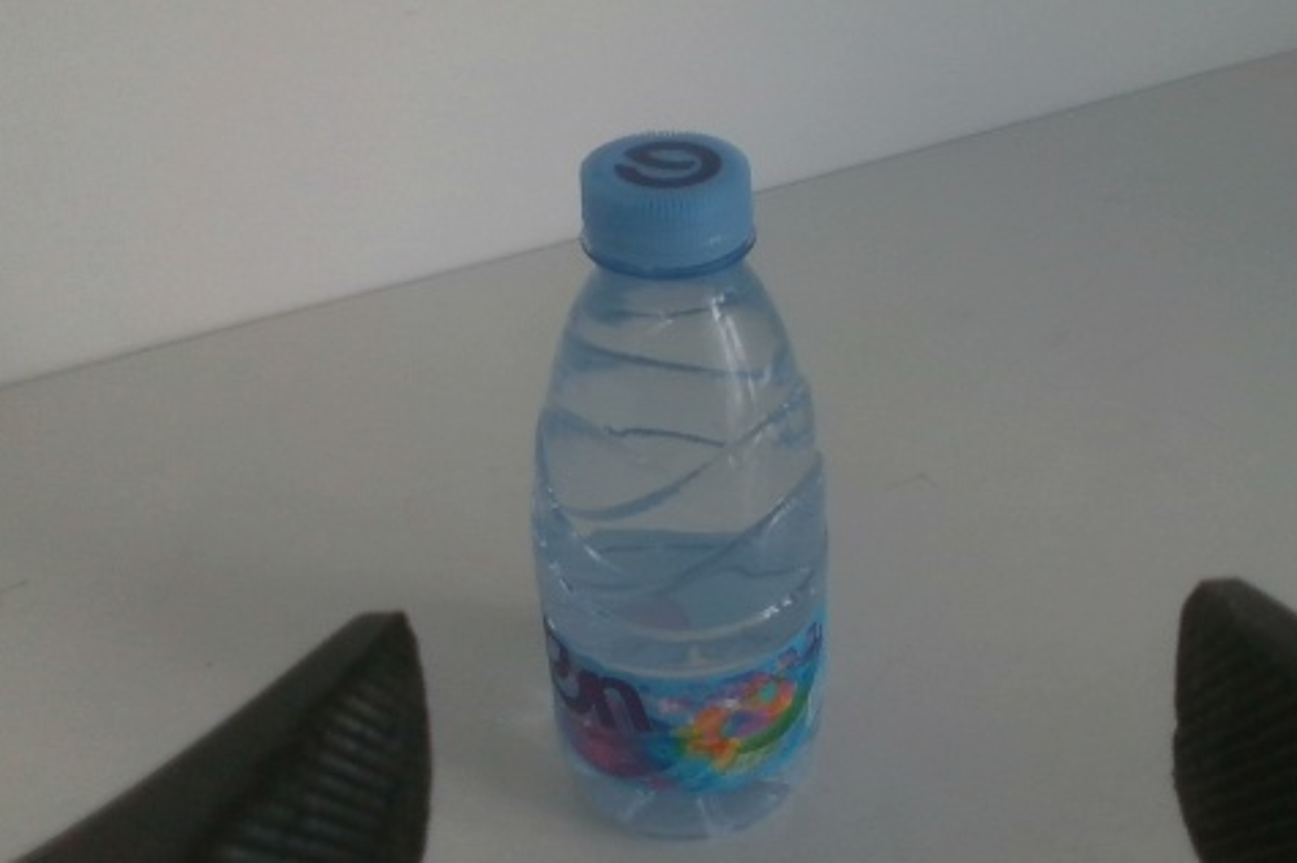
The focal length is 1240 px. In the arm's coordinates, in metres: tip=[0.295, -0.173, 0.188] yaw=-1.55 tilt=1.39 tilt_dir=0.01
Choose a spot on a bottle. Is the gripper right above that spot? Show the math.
Bottle: at (678, 517)
Spot straight below the gripper: below the picture
Gap right in the picture ≈ -0.018 m
Gap up in the picture ≈ 0.108 m
Picture right, in the arm's axes = (cos(yaw), sin(yaw)) = (cos(-1.55), sin(-1.55)) = (0.021, -1.000)
Picture up, in the arm's axes = (-sin(yaw), cos(yaw)) = (1.000, 0.021)
Move = gap right × picture right + gap up × picture up = -0.018 × (0.021, -1.000) + 0.108 × (1.000, 0.021) = (0.108, 0.020) m
New position = tip + move = (0.295, -0.173) + (0.108, 0.020) = (0.403, -0.153) m
Distance to move = √(0.108² + 0.020²) = 0.110 m
Lined up (within 0.02 m)? 0.110 ≥ 0.02, so no
